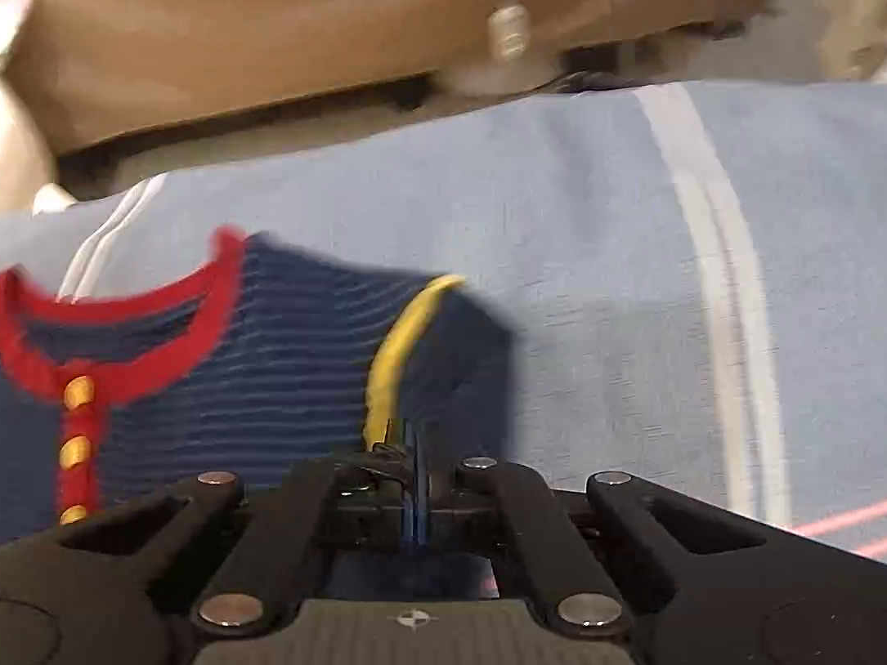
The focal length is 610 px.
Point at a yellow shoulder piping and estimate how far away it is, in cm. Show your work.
Position in the image: (392, 354)
Opposite edges: (363, 429), (440, 276)
Size in pixels = √((440 − 363)² + (429 − 276)²) = 171 px
Physical size ≈ 6.2 cm
Distance from the camera = focal length × physical size / size in pixels = 610 × 6.2 / 171 = 22.1 cm
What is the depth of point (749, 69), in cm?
106.7
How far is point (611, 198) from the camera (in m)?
0.254
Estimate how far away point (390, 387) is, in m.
0.203
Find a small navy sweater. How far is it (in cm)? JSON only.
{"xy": [29, 413], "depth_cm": 25.2}
